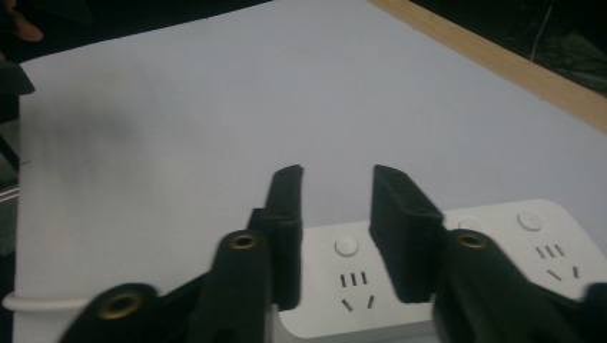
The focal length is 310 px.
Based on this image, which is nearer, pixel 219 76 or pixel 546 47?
pixel 219 76

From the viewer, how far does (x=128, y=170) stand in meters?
0.282

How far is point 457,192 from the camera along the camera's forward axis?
0.266 meters

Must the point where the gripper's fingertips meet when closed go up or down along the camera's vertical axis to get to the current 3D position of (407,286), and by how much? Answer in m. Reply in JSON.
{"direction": "down", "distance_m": 0.022}

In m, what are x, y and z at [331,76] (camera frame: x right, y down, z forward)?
(0.035, -0.116, 0.379)

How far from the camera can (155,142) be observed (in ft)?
1.003

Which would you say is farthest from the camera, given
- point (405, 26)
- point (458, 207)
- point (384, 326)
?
point (405, 26)

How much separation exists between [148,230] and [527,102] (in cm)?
40.5

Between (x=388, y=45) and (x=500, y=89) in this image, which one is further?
(x=388, y=45)

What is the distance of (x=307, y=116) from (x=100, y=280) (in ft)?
0.753

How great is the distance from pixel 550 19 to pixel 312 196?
87.47 inches

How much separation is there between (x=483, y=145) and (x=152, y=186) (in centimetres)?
31.2

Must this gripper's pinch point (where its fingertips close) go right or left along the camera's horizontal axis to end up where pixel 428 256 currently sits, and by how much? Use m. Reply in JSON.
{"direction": "right", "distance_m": 0.022}

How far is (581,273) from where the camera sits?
0.611ft

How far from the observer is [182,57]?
0.407 meters

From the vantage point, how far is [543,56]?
178.6 cm

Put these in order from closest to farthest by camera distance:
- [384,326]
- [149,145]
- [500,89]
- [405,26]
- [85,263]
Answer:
[384,326]
[85,263]
[149,145]
[500,89]
[405,26]

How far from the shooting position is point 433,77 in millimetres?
377

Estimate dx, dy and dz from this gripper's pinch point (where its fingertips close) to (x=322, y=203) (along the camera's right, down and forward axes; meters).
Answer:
(0.008, 0.020, 0.147)

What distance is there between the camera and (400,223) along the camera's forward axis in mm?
77

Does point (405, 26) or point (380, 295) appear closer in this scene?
point (380, 295)

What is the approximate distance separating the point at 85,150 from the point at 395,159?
0.297 metres

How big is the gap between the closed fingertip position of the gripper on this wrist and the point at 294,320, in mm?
97

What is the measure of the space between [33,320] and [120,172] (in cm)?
12.6

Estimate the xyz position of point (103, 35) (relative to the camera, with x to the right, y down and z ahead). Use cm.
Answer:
(-30.5, -20.9, 47.2)

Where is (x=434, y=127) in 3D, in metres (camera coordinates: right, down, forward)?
(0.135, -0.044, 0.319)

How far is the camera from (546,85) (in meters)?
0.386
